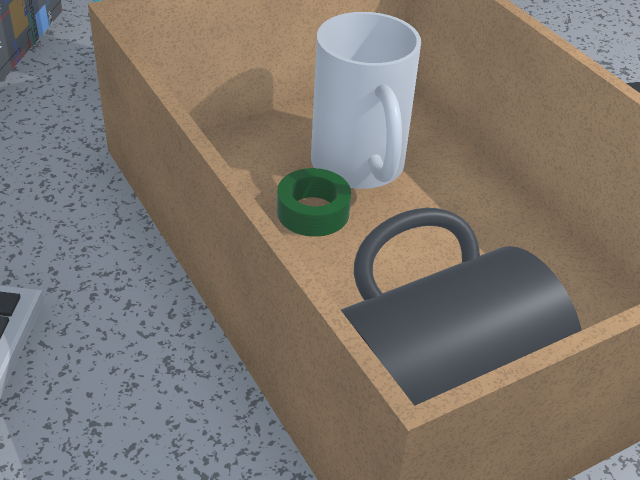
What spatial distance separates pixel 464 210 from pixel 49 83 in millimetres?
352

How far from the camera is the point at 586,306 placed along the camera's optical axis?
0.578 metres

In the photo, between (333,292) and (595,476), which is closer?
(595,476)

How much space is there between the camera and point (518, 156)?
657 millimetres

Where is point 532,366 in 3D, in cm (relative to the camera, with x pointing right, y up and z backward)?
(9.0, -5.4, -38.7)

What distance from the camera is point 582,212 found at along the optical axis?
0.614m

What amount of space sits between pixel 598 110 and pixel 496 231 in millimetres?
108

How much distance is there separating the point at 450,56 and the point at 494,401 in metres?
0.374

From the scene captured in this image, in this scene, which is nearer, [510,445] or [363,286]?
[510,445]

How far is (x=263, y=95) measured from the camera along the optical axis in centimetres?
70.9

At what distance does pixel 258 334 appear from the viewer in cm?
49.2

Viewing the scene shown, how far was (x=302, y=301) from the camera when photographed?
1.373 ft

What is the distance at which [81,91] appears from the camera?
2.408 feet

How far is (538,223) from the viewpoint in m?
0.635

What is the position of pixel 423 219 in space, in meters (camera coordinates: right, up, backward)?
(0.056, 0.011, -0.490)

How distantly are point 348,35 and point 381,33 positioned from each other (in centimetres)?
2.3

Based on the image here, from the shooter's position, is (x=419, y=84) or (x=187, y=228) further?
(x=419, y=84)
